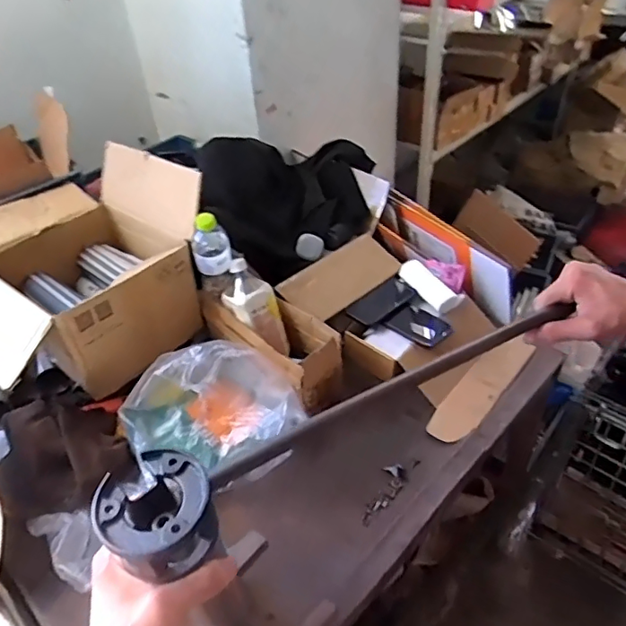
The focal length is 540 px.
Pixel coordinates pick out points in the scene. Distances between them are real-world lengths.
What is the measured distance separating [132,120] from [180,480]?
1693 millimetres

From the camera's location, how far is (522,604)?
136.8cm

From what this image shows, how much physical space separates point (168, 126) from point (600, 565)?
176.1 cm

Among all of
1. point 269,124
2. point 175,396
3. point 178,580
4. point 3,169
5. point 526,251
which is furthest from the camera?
point 526,251

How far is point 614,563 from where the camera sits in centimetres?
132.0

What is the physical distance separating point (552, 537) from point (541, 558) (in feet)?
0.205

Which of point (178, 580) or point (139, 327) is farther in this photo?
point (139, 327)

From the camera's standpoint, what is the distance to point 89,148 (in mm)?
1785

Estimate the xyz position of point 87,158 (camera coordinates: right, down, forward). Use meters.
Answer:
(-0.748, -0.513, 1.796)

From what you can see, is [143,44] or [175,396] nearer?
[175,396]

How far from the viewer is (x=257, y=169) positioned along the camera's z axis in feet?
4.220

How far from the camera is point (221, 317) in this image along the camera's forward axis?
103.5 centimetres

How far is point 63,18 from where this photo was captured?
157.4 centimetres

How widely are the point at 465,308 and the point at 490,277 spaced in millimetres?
89

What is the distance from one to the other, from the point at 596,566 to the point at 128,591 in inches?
53.68

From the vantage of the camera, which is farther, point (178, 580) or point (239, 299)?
point (239, 299)

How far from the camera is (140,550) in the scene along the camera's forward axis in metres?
0.333

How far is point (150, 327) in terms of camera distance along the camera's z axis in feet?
3.284

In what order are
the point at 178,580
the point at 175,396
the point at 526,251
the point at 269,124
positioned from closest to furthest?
1. the point at 178,580
2. the point at 175,396
3. the point at 269,124
4. the point at 526,251

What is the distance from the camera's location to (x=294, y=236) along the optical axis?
1.216 m

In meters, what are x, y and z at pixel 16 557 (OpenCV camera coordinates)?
(-0.451, 0.372, 0.824)

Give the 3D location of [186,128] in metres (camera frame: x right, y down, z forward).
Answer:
(-0.405, -0.587, 1.727)

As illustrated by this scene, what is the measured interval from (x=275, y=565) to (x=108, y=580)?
1.566ft
